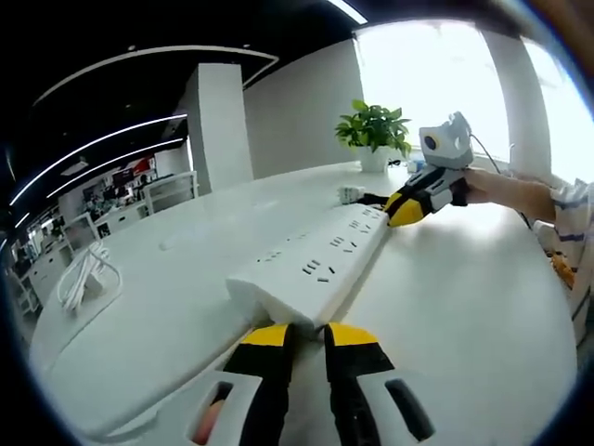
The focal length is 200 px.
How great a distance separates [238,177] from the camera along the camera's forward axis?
2.777 m

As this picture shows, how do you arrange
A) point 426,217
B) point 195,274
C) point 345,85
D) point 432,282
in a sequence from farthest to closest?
point 345,85 > point 426,217 > point 195,274 > point 432,282

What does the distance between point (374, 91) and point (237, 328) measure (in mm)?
2661

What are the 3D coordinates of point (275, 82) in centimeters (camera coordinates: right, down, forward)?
(-51.4, -254.1, 251.8)

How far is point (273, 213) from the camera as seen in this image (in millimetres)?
394

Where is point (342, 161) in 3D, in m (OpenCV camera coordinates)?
(0.490, -0.999, 2.510)

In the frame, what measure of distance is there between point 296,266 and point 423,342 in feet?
0.348

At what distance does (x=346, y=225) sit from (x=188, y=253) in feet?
0.772

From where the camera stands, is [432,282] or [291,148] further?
[291,148]

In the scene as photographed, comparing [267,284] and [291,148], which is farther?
[291,148]

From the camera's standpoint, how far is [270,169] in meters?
3.432

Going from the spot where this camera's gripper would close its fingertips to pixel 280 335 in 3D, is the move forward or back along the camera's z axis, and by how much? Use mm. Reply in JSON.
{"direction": "back", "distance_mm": 32}

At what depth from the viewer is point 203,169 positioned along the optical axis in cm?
245.3

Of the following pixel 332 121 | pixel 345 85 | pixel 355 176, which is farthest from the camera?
pixel 332 121

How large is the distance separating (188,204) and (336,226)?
0.693 m

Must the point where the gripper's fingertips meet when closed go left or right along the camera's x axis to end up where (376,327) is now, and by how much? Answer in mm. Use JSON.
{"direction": "right", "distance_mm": 52}

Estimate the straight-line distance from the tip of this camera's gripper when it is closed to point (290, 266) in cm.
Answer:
3.3

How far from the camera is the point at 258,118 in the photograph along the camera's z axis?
3077 mm

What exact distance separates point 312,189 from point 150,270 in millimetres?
470

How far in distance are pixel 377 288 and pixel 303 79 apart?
10.277ft

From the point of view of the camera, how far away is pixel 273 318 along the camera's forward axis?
0.119 m

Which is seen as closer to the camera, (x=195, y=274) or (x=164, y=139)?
(x=195, y=274)

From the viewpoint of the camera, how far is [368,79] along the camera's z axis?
5.871ft

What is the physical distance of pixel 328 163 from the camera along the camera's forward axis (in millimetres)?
2655

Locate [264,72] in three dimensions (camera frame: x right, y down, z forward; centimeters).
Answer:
(-71.7, -277.9, 243.9)

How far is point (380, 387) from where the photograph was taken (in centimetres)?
4.8

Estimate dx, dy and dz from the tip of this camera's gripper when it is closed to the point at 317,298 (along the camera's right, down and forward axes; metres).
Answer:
(0.010, -0.011, -0.008)
